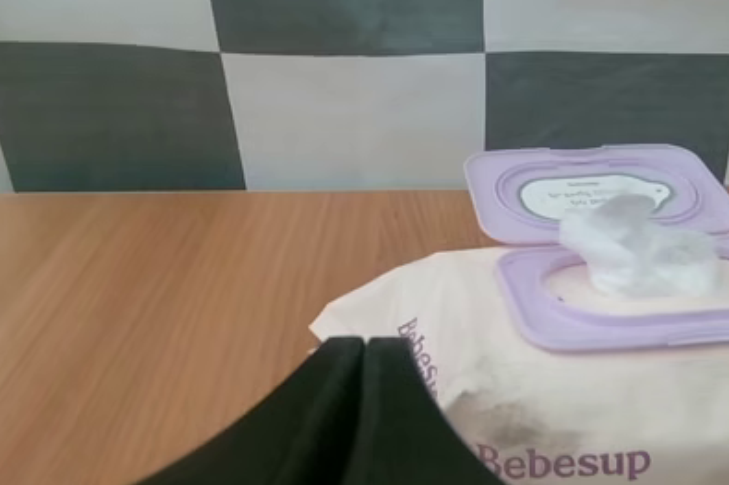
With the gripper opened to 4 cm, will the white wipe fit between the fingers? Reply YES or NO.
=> NO
